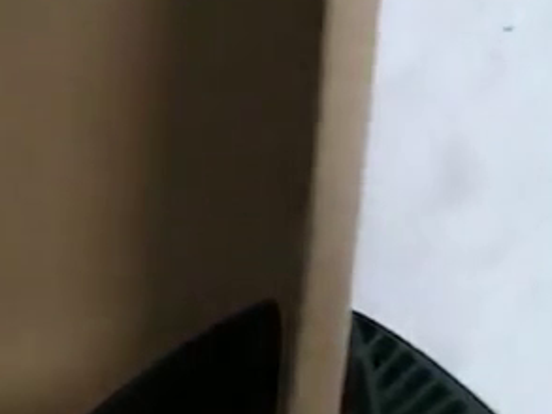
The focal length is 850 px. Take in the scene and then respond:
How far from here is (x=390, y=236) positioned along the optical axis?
0.441 feet

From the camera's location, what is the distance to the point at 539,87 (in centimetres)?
13.1

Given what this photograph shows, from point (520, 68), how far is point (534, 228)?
0.083 ft

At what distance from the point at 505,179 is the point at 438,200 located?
1.1 cm

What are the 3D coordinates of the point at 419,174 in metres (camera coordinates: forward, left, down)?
(0.133, -0.023, -0.005)

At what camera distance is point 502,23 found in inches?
5.14

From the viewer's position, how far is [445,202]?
5.26 inches

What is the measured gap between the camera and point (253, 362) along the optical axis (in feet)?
0.413

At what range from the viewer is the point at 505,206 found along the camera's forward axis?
0.133 m

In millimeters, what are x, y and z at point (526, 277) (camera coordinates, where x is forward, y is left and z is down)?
(134, -40, 11)

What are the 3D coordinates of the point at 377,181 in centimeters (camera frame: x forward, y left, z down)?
(13.3, -1.6, -0.4)

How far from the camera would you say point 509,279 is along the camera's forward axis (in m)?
0.134

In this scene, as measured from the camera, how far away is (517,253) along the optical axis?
0.134 metres

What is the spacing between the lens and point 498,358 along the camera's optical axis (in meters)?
0.136
